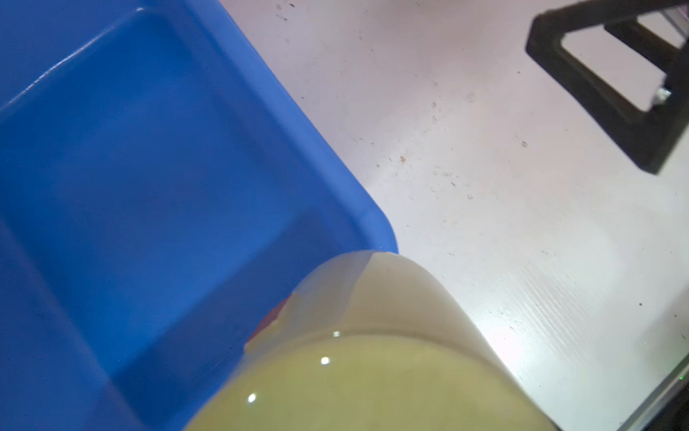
Can you estimate how far the spot at [610, 122] is from the spot at [0, 394], in mm? Digits only.
411
From the spot at [189, 325], how far is the spot at [114, 343], in mm? Digits only.
72
Checking: how far is the spot at [478, 238] from my camera right now, in mm? Digits only.
321
